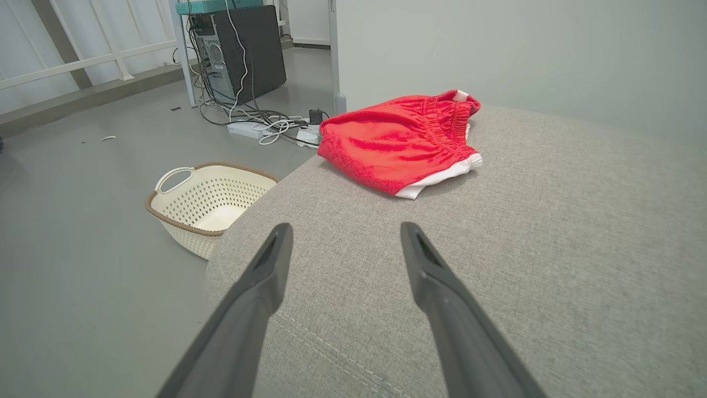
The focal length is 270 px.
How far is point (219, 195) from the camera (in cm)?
82.5
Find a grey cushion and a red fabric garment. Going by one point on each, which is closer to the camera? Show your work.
Grey cushion: at (565, 231), depth: about 20.9 cm
Red fabric garment: at (396, 141), depth: about 29.7 cm
Depths: 20.9 < 29.7
Answer: grey cushion
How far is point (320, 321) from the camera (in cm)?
18.9
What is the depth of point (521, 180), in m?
0.260
